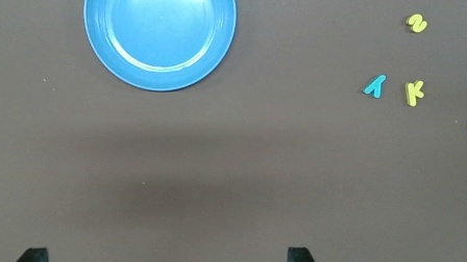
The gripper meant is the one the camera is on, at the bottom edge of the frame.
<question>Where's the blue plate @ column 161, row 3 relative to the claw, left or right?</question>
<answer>I'd say left.</answer>
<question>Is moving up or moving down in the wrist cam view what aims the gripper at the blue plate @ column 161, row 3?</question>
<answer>Shift up, then it points at the blue plate @ column 161, row 3.</answer>
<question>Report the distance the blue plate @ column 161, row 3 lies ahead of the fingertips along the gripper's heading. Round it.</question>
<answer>I'd say 39cm.</answer>
